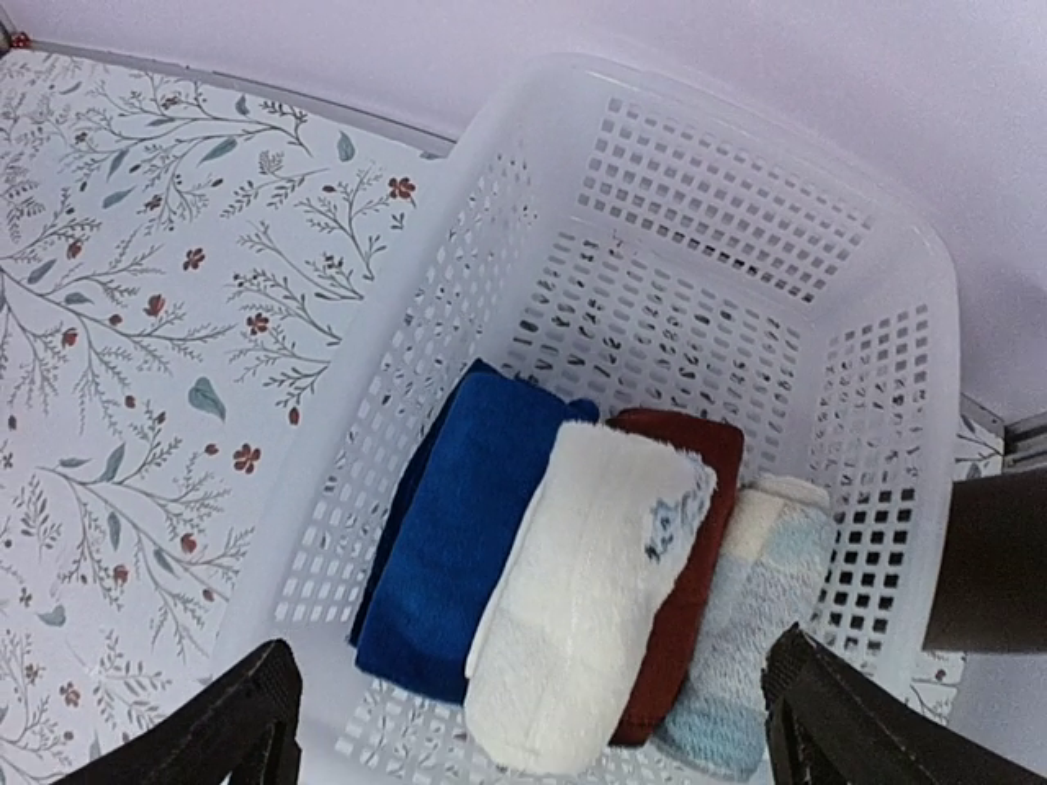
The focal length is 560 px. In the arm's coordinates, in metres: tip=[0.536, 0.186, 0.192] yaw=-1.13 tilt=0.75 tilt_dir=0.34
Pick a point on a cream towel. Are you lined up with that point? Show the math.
Cream towel: at (615, 511)
Going straight down, the gripper lands at: (505, 616)
Error right in the image ~ 0.039 m
Error up in the image ~ 0.037 m
Image right, in the arm's axes = (cos(yaw), sin(yaw)) = (cos(-1.13), sin(-1.13)) = (0.427, -0.904)
Image up, in the arm's axes = (-sin(yaw), cos(yaw)) = (0.904, 0.427)
Move = error right * image right + error up * image up = 0.039 * (0.427, -0.904) + 0.037 * (0.904, 0.427) = (0.050, -0.019) m
Target = tip + move = (0.536, 0.186) + (0.050, -0.019) = (0.586, 0.167) m
Distance to move = sqrt(0.050**2 + (-0.019)**2) = 0.053 m
Lined up (within 0.02 m)? 0.053 >= 0.02, so no
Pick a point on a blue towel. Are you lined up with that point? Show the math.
Blue towel: at (493, 448)
Going straight down, the gripper lands at: (505, 616)
Error right in the image ~ -0.003 m
Error up in the image ~ 0.069 m
Image right, in the arm's axes = (cos(yaw), sin(yaw)) = (cos(-1.13), sin(-1.13)) = (0.427, -0.904)
Image up, in the arm's axes = (-sin(yaw), cos(yaw)) = (0.904, 0.427)
Move = error right * image right + error up * image up = -0.003 * (0.427, -0.904) + 0.069 * (0.904, 0.427) = (0.061, 0.032) m
Target = tip + move = (0.536, 0.186) + (0.061, 0.032) = (0.597, 0.218) m
Distance to move = sqrt(0.061**2 + 0.032**2) = 0.069 m
Lined up (within 0.02 m)? 0.069 >= 0.02, so no
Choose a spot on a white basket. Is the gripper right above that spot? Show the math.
White basket: at (633, 244)
Going straight down, the gripper lands at: (505, 616)
Error right in the image ~ 0.085 m
Error up in the image ~ 0.205 m
Image right, in the arm's axes = (cos(yaw), sin(yaw)) = (cos(-1.13), sin(-1.13)) = (0.427, -0.904)
Image up, in the arm's axes = (-sin(yaw), cos(yaw)) = (0.904, 0.427)
Move = error right * image right + error up * image up = 0.085 * (0.427, -0.904) + 0.205 * (0.904, 0.427) = (0.222, 0.011) m
Target = tip + move = (0.536, 0.186) + (0.222, 0.011) = (0.758, 0.197) m
Distance to move = sqrt(0.222**2 + 0.011**2) = 0.222 m
Lined up (within 0.02 m)? 0.222 >= 0.02, so no
